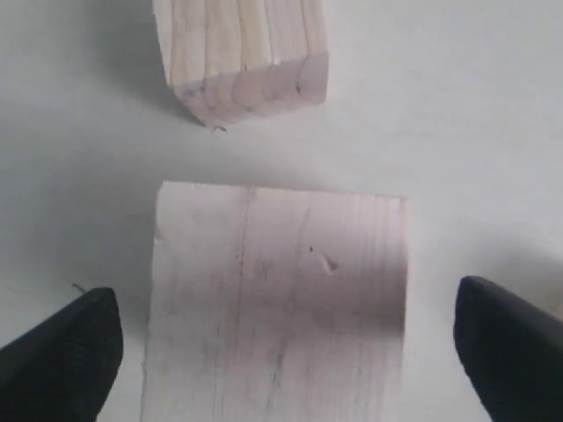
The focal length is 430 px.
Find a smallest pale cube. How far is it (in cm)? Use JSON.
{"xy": [243, 59], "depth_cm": 15.7}
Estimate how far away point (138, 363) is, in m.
0.216
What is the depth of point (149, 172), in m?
0.221
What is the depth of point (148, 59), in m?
0.225
